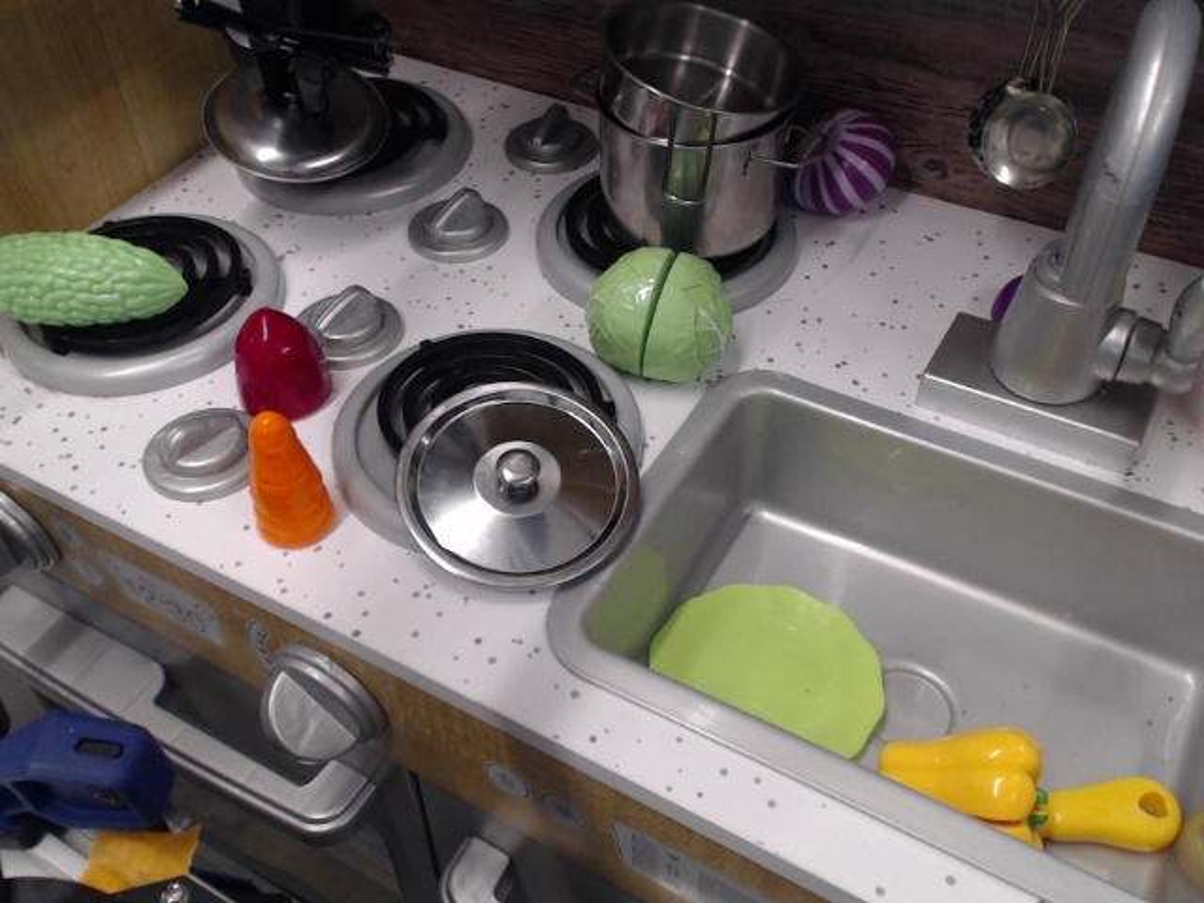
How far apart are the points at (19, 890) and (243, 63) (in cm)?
40.3
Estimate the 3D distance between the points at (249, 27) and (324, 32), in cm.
4.2
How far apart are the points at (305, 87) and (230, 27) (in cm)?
4.2
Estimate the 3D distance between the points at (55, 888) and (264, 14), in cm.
38.7
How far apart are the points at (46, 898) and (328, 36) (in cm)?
38.7
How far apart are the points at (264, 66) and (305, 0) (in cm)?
5.7
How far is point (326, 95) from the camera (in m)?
0.555
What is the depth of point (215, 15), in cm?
53.2
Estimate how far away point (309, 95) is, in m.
0.556
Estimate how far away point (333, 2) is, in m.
0.521
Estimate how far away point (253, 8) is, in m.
0.508
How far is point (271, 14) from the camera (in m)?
0.509
